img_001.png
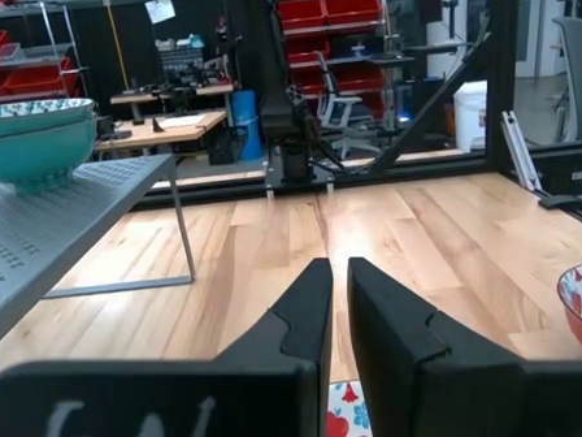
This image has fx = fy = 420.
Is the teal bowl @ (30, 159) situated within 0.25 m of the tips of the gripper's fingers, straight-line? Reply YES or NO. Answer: NO
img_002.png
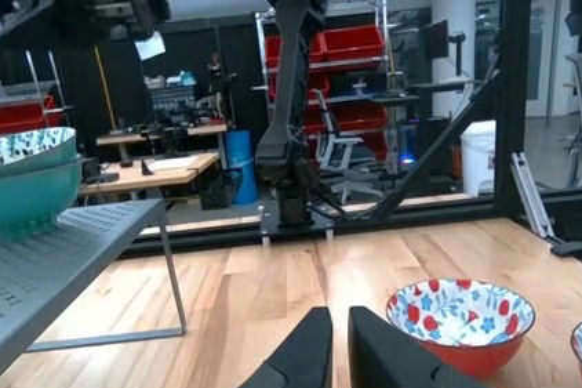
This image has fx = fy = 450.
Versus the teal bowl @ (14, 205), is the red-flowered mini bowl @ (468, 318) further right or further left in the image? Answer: Right
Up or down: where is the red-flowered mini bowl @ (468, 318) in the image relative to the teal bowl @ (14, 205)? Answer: Down
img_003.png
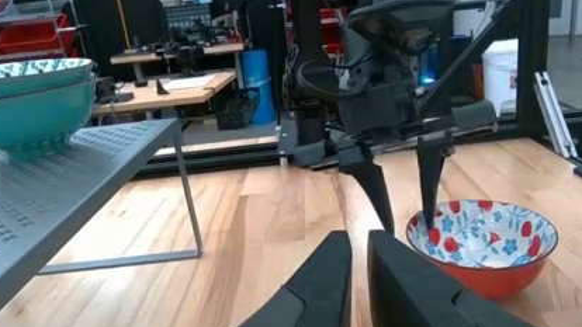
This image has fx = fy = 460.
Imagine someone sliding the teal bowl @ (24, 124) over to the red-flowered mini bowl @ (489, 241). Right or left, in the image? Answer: Right
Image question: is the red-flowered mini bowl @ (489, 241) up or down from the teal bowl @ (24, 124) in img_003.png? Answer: Down
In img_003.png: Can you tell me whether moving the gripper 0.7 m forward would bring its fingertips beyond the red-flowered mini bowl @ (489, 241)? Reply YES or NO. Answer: YES
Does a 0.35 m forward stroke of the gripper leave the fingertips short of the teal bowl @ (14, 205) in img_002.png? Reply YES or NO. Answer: NO
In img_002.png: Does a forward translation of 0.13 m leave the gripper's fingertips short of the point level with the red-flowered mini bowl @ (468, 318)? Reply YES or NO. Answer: YES
